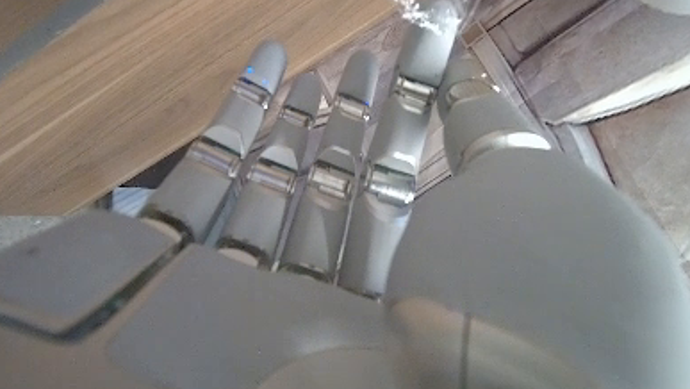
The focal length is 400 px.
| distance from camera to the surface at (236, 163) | 0.131 m |
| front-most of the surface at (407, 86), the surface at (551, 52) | The surface at (407, 86) |
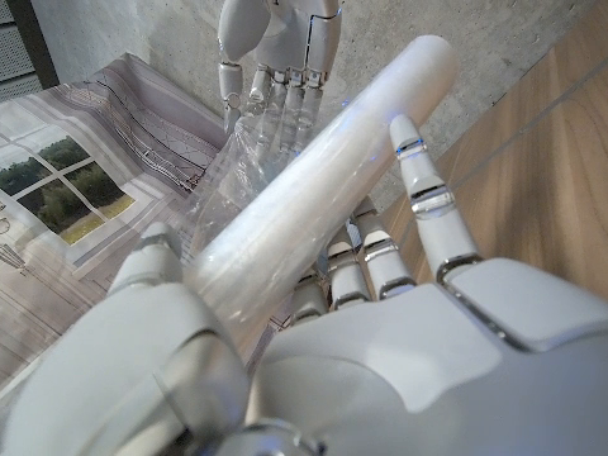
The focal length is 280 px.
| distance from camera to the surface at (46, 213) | 0.545 m |
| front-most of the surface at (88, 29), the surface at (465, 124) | The surface at (465, 124) |
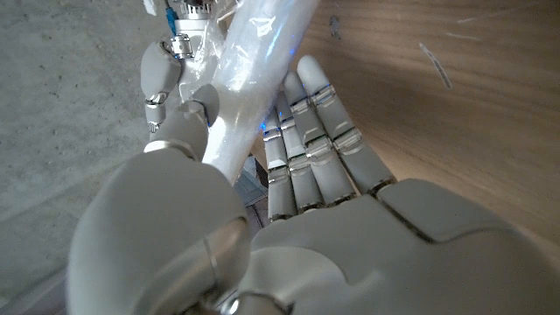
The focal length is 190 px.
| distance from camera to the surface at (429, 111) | 0.205 m |
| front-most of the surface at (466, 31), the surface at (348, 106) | The surface at (466, 31) |
